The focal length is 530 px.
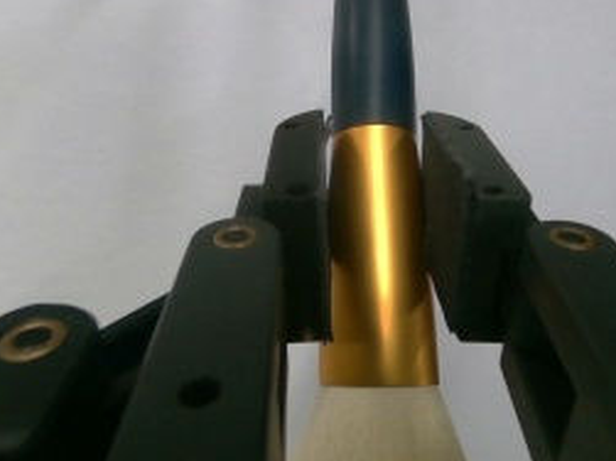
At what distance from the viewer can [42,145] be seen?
18.9 centimetres

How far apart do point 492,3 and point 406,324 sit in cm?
17.5

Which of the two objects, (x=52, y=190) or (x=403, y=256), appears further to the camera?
(x=52, y=190)

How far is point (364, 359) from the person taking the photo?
0.284 feet

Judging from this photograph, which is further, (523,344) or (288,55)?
(288,55)

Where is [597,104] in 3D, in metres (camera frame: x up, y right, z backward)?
(0.050, 0.115, -0.201)

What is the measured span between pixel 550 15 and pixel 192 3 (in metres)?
0.14

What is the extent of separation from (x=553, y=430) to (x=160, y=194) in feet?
0.49

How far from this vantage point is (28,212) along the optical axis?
0.18 m

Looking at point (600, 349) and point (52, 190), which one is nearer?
point (600, 349)

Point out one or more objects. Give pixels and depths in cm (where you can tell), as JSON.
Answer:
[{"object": "table", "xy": [8, 99], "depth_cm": 19.3}, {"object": "brush", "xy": [371, 72]}]

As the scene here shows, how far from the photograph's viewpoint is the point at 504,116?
0.20m

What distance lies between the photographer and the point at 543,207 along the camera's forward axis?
0.19 meters

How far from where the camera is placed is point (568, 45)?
0.681 feet

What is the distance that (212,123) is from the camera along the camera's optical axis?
193 millimetres

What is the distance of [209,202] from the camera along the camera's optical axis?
7.34 inches

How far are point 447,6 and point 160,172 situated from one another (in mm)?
131

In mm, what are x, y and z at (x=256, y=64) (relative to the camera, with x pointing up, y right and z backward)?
(63, -19, -200)
